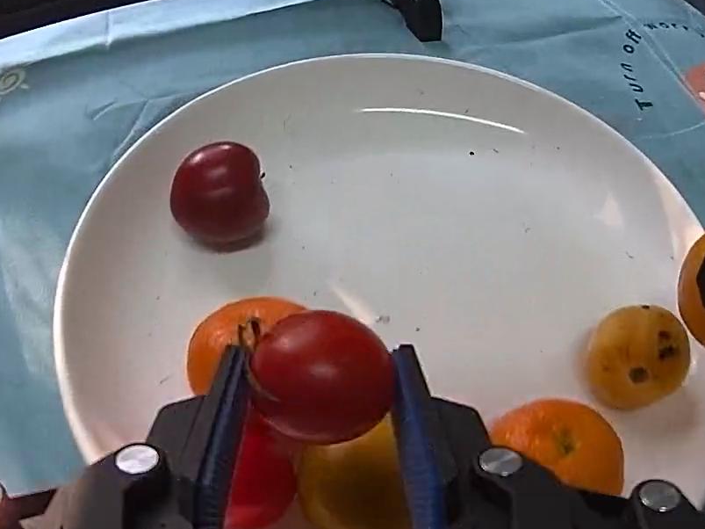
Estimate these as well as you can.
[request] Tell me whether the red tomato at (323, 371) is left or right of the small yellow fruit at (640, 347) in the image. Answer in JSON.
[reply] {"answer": "left"}
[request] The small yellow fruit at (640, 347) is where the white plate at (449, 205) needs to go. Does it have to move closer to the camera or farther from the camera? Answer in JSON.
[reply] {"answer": "closer"}
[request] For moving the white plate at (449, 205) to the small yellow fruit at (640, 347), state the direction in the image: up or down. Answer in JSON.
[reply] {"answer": "down"}
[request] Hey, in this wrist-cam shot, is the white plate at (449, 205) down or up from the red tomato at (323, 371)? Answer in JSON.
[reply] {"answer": "up"}
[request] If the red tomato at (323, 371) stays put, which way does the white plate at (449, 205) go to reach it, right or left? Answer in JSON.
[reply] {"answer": "left"}
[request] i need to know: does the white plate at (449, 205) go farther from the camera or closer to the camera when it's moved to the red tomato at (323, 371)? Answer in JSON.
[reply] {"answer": "closer"}
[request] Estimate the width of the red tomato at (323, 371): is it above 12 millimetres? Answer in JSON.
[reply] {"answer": true}
